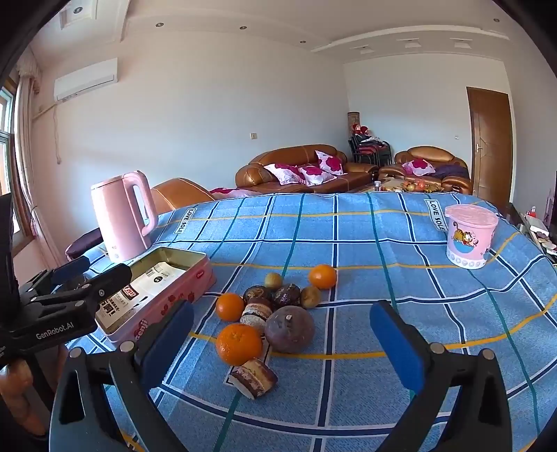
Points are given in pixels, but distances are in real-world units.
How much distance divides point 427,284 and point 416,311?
66mm

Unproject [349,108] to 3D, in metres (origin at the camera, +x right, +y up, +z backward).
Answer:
(1.482, 2.845, -3.845)

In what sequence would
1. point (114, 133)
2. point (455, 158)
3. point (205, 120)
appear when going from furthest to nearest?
point (455, 158) → point (205, 120) → point (114, 133)

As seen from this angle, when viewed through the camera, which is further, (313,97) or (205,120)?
(313,97)

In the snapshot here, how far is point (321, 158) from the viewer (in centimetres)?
301.6

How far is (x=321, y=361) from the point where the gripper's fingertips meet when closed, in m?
0.10

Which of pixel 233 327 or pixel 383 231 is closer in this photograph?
pixel 233 327

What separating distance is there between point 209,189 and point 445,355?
2.70 m

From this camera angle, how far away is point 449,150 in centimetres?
267.2

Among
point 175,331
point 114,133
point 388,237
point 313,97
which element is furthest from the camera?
point 313,97

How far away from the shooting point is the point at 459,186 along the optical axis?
2152 millimetres

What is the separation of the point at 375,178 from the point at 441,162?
1250mm

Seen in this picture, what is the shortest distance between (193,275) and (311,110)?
3.78 metres

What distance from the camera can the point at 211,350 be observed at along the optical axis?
0.20 meters

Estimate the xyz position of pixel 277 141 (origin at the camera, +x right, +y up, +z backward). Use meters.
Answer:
(-0.052, 1.461, -2.961)

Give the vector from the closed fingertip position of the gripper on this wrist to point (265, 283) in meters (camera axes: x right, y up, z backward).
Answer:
(-0.022, -0.025, -0.162)

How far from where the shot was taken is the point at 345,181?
2.64 meters

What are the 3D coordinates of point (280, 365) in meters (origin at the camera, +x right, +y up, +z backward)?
(-0.001, -0.125, -0.185)

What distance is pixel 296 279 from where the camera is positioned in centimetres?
31.3

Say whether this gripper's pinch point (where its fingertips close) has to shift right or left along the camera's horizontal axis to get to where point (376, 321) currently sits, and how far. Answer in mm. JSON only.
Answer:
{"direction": "right", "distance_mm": 47}

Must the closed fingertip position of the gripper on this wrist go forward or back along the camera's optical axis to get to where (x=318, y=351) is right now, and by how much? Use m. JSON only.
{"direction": "forward", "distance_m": 0.064}

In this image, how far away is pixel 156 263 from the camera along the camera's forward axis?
37.6cm

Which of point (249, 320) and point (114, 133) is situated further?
point (114, 133)

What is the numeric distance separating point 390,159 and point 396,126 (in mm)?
704

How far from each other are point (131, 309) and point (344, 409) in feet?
1.10

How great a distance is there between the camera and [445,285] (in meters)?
0.23

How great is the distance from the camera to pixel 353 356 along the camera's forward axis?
178mm
